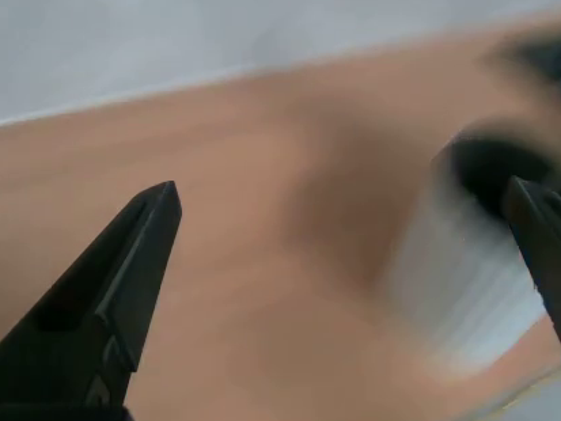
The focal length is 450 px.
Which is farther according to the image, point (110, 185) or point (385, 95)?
point (385, 95)

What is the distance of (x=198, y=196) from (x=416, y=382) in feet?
1.165

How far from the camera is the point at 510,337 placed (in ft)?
1.324

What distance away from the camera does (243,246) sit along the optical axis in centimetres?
55.7

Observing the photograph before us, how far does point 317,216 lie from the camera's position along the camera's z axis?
59.2 centimetres

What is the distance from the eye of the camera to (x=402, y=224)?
587 millimetres

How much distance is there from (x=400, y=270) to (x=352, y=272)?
0.108m

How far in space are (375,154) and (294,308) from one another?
29.3 cm

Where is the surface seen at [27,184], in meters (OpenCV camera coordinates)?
(-0.336, -0.035, 0.619)

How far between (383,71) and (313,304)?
52.5 centimetres

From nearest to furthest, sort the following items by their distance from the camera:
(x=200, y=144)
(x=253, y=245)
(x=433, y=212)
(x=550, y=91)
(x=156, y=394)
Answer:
(x=433, y=212) → (x=156, y=394) → (x=253, y=245) → (x=200, y=144) → (x=550, y=91)

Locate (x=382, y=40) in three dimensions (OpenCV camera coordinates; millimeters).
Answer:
(200, -335, 871)

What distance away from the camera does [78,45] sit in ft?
2.146

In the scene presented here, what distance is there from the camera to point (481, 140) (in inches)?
15.22

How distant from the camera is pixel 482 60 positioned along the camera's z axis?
89.0 centimetres

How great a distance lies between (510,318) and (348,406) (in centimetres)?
17.6

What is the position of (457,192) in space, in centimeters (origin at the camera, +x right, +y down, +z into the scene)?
(14.1, -1.5, 35.0)

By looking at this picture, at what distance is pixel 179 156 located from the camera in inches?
26.09

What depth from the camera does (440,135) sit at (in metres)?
0.710

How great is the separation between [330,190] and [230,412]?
316 millimetres

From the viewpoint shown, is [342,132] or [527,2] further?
[527,2]

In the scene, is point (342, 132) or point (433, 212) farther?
point (342, 132)

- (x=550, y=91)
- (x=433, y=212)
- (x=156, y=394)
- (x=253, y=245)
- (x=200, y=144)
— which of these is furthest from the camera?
(x=550, y=91)
